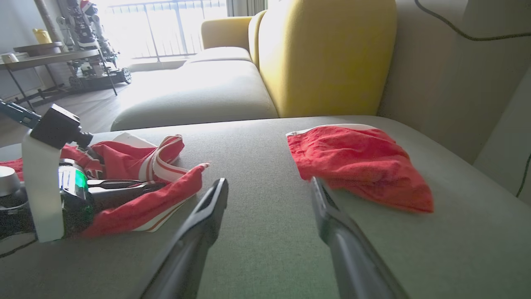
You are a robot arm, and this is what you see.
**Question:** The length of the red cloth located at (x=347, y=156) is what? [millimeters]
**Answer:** Approximately 191mm.

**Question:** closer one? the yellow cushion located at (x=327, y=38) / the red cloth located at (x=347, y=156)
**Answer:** The red cloth.

